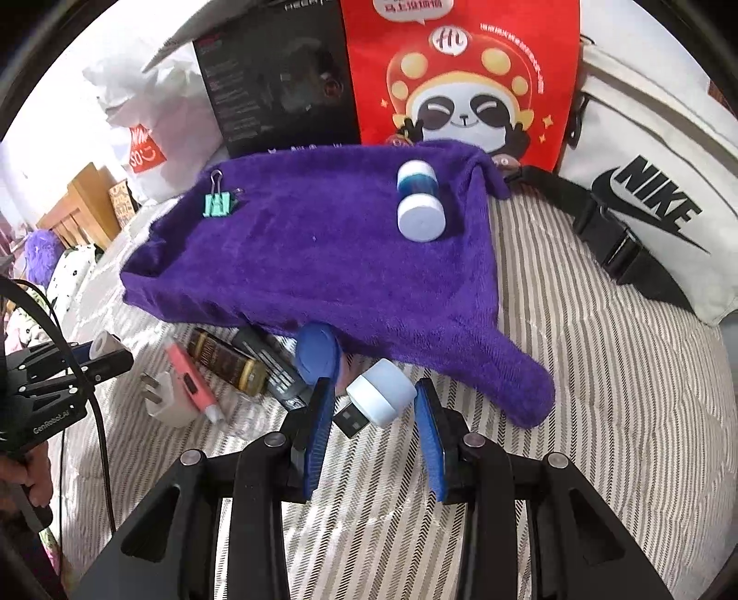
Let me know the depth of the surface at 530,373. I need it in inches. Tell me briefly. The surface at 530,373 lies at roughly 4.9 in from the camera.
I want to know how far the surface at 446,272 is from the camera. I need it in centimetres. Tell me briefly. The distance between the lens and the surface at 446,272 is 19.6 cm.
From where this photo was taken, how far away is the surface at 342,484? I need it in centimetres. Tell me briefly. The camera is separated from the surface at 342,484 by 13.0 cm.
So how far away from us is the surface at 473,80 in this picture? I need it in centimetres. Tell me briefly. The distance from the camera to the surface at 473,80 is 18.9 cm.
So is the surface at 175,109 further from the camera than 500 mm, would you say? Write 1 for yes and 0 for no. 0
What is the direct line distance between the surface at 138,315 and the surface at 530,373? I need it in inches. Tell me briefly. The Euclidean distance from the surface at 138,315 to the surface at 530,373 measures 13.2 in.
